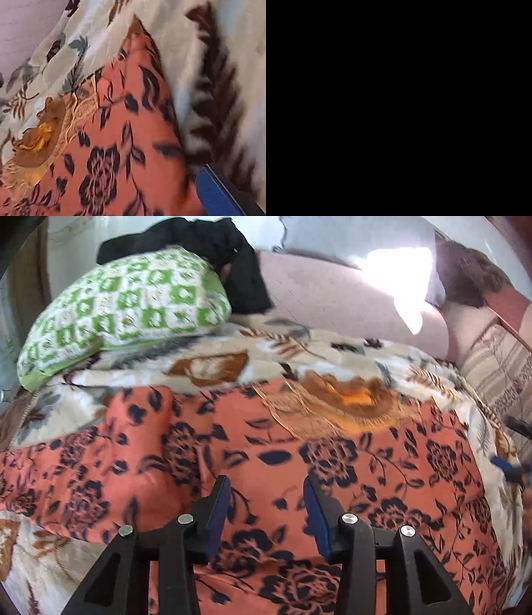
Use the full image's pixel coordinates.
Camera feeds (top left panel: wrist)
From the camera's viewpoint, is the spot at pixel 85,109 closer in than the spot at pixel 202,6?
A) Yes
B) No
B
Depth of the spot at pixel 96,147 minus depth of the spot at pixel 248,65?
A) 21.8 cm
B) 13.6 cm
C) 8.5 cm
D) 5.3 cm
C
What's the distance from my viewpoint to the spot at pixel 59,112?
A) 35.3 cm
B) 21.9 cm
A
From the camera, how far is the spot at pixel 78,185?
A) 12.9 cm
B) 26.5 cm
B
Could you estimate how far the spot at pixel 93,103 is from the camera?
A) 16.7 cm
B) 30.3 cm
B
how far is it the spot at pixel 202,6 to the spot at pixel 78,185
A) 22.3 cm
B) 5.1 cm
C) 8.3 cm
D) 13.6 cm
A
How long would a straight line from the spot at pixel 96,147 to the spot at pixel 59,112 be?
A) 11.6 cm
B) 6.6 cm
A
